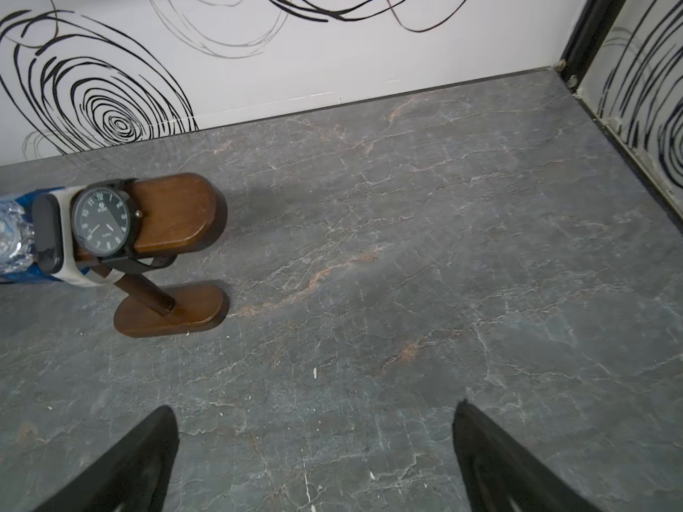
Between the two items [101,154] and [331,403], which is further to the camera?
[101,154]

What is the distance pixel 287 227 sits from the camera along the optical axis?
349 millimetres

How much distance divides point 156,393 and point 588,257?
1.394 feet

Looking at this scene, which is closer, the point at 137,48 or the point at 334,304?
the point at 334,304

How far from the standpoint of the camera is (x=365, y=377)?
253 millimetres

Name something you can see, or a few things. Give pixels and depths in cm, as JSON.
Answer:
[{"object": "black-faced watch", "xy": [101, 220], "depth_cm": 15.9}]

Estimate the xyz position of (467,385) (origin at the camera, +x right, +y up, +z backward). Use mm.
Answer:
(101, -98, -242)

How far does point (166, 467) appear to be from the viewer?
0.083 m

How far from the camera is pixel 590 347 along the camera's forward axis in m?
0.249

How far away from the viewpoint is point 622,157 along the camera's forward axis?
34.3cm

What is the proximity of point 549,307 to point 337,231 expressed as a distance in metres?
0.209

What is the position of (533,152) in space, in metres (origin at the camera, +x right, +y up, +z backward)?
(0.226, 0.115, -0.361)

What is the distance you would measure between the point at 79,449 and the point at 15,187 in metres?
0.507

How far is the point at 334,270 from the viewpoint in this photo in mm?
310

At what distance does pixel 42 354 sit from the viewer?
296mm

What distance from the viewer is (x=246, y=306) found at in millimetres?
299

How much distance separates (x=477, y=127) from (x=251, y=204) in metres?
0.315

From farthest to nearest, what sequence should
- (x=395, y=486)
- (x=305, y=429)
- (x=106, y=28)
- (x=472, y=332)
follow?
(x=106, y=28) > (x=472, y=332) > (x=305, y=429) > (x=395, y=486)
